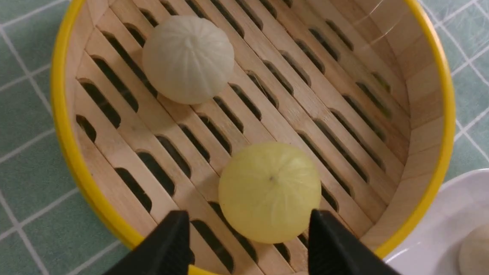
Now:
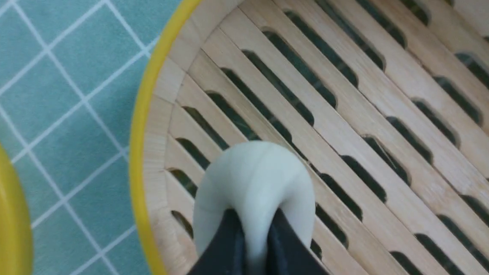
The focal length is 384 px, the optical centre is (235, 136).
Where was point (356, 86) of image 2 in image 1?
[242, 37]
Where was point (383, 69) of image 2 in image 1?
[261, 29]
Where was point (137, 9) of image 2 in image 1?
out of view
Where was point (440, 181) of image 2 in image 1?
[298, 108]
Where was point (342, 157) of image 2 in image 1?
[230, 84]
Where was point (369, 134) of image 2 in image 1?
[250, 70]
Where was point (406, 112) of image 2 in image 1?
[276, 59]
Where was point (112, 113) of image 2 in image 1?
[26, 42]
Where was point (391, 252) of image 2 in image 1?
hidden
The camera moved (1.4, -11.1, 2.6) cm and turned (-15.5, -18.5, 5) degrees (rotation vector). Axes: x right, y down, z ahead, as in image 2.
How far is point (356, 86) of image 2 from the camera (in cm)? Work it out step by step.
Match in image 1: (242, 37)
Lens distortion: small
With the camera's turn undone = (242, 37) rotated by (15.5, 18.5, -5) degrees = (365, -103)
Parallax in y = -103 - 86 = -189 px
Pixels from centre = -103 - 136 = -239 px
Depth = (focal length * move down - pixels from centre * move ahead) / parallax = (384 * (-11.1) - (-239) * 2.6) / (-189) = (-4262.4 - (-621.4)) / (-189) = -3641 / (-189) = 19.3 cm
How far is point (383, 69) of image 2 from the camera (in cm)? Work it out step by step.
Match in image 1: (261, 29)
Lens distortion: small
With the camera's turn undone = (261, 29) rotated by (15.5, 18.5, -5) degrees = (389, -119)
Parallax in y = -119 - 69 = -188 px
Pixels from centre = -119 - 136 = -255 px
Depth = (focal length * move down - pixels from centre * move ahead) / parallax = (384 * (-11.1) - (-255) * 2.6) / (-188) = (-4262.4 - (-663)) / (-188) = -3599.4 / (-188) = 19.1 cm
